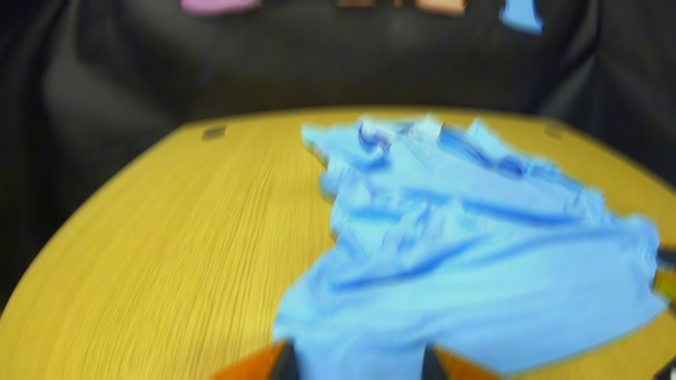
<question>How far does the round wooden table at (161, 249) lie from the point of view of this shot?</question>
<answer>From the lens, the round wooden table at (161, 249) is about 23.0 cm away.</answer>
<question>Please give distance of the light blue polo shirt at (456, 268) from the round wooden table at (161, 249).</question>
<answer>The actual distance between the light blue polo shirt at (456, 268) and the round wooden table at (161, 249) is close to 24.9 cm.</answer>
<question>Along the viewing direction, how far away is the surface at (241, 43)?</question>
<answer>The surface at (241, 43) sits 60.2 cm from the camera.</answer>
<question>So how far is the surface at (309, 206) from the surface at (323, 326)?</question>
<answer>Measured in 3D, the distance from the surface at (309, 206) to the surface at (323, 326) is 15.4 cm.</answer>
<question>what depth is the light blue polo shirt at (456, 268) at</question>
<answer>The camera sees the light blue polo shirt at (456, 268) at a depth of 18.7 cm.</answer>
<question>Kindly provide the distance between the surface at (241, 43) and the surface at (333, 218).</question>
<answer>The segment joining the surface at (241, 43) and the surface at (333, 218) has a length of 60.4 cm.</answer>
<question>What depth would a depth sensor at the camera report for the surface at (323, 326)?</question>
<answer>The z-distance from the camera to the surface at (323, 326) is 15.1 cm.</answer>
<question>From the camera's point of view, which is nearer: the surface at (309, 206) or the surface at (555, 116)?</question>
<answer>Comparing the surface at (309, 206) and the surface at (555, 116), the smaller distance from the camera belongs to the surface at (309, 206).</answer>
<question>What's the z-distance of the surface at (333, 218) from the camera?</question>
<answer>The camera depth at the surface at (333, 218) is 25.2 cm.</answer>
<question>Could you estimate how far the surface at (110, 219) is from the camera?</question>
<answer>Along the camera's viewing axis, the surface at (110, 219) is 28.4 cm out.</answer>
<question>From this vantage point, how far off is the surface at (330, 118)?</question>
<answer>The surface at (330, 118) is at a depth of 63.7 cm.</answer>
